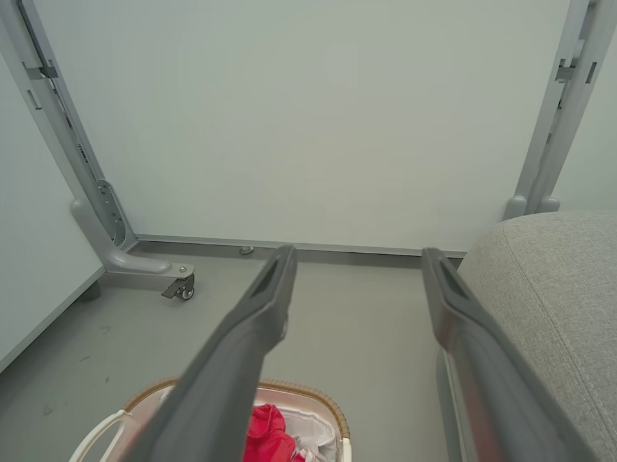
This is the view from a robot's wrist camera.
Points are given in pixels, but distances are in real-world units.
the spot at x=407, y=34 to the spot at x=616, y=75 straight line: 37.9 centimeters
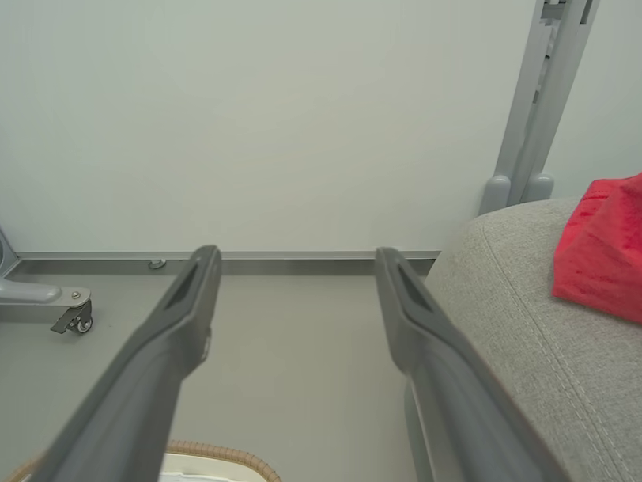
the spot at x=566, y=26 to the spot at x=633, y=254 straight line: 44.5 centimeters
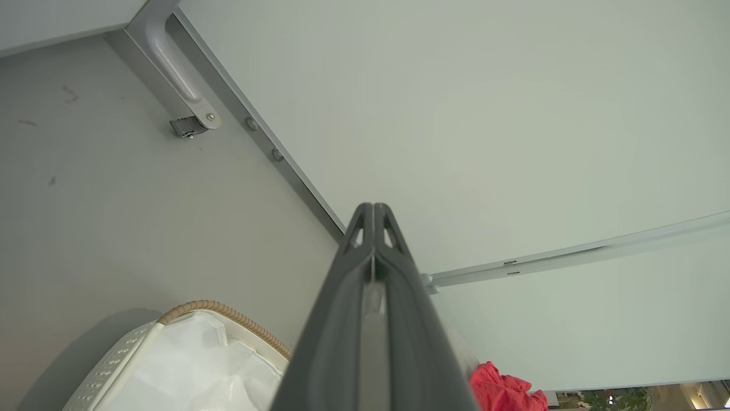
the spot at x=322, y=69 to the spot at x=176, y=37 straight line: 34.0 centimeters
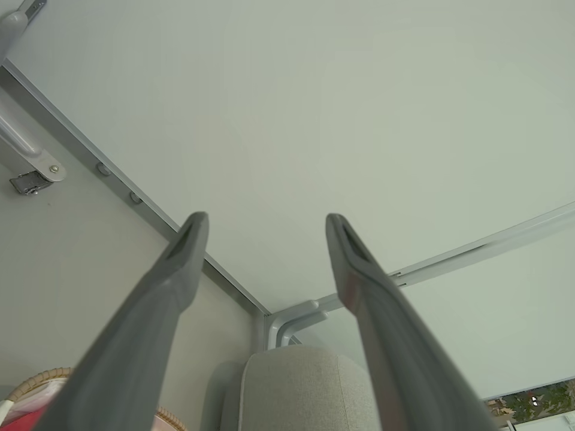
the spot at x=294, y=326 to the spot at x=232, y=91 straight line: 77.3 centimeters
